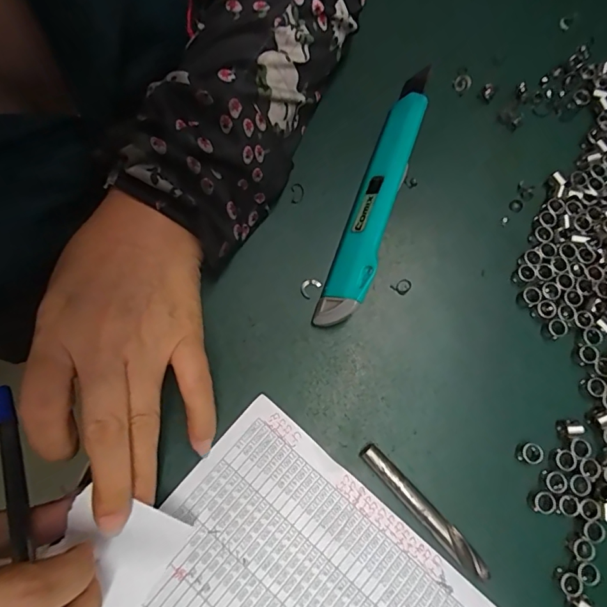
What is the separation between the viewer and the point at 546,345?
25.3 centimetres

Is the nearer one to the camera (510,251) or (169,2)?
(169,2)

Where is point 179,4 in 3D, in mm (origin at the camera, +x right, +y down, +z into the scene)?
(-59, -143, 219)

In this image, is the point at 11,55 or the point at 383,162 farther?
the point at 383,162

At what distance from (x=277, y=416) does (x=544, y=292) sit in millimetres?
161

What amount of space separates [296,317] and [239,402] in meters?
0.06

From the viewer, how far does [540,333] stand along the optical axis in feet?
0.84

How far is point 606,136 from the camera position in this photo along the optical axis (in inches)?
11.06

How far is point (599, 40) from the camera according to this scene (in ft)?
1.01

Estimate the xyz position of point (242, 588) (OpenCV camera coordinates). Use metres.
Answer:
(-0.029, 0.135, 0.217)

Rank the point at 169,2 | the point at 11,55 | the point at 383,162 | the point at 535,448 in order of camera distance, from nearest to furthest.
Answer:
the point at 11,55 → the point at 169,2 → the point at 535,448 → the point at 383,162

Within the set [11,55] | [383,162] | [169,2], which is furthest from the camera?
[383,162]

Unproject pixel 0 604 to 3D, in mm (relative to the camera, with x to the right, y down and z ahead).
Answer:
(-101, 101, 154)

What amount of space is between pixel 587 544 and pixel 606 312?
0.12 m

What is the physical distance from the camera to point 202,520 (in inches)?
8.83

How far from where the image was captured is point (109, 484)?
0.19 metres

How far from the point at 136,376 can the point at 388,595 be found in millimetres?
156

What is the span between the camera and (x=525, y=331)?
256mm

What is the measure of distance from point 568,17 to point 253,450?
350 mm

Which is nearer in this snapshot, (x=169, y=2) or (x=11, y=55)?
(x=11, y=55)

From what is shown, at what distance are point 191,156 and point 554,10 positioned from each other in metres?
0.28

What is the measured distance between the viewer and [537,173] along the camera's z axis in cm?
27.7

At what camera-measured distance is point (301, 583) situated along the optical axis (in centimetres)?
21.9
